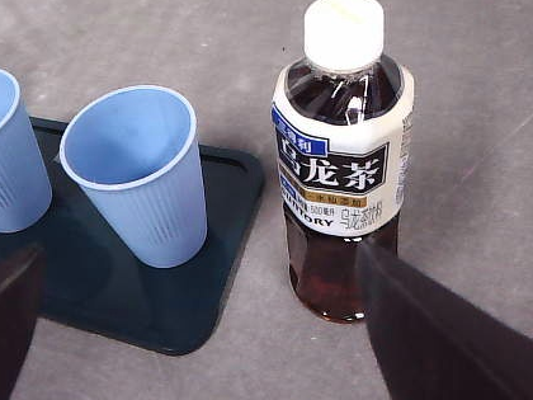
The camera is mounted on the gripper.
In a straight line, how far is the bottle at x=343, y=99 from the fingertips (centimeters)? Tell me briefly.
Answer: Looks like 12.7cm.
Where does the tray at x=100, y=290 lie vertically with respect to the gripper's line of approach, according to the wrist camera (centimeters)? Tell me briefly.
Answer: 17.2cm down in the wrist view.
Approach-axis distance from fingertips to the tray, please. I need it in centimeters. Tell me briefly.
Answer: Approx. 21.4cm.
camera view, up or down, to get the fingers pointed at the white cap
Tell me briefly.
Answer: Move the hand up.
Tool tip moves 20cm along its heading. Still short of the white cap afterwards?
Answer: no
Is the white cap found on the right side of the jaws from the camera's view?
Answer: yes
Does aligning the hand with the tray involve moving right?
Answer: no
